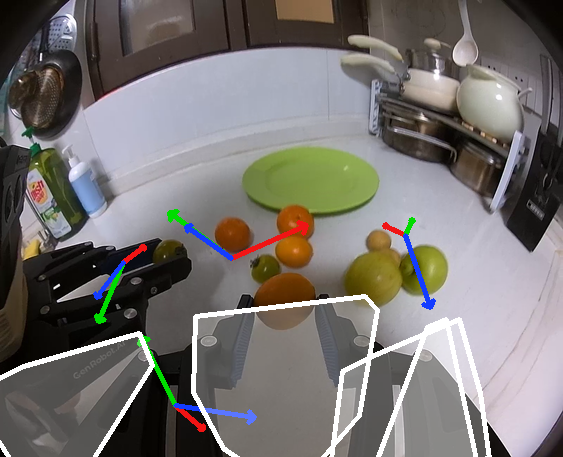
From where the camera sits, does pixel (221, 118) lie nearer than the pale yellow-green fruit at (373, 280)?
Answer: No.
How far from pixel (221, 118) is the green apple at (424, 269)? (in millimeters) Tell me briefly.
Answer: About 472 millimeters.
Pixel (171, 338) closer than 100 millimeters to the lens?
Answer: No.
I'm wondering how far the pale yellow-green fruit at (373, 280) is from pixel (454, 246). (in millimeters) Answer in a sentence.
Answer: They're about 169 millimeters apart.
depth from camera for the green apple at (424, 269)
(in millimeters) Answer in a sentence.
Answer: The green apple at (424, 269) sits about 162 millimeters away.
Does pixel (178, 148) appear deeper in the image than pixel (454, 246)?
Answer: Yes.
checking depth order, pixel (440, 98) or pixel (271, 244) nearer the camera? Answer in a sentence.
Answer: Pixel (271, 244) is closer.
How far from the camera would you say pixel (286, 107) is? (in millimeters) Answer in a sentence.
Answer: It's 442 millimeters away.
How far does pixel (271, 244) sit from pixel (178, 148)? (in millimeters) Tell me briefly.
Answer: Approximately 357 millimeters.
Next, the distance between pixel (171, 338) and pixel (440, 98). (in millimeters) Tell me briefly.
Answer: ~601 millimeters
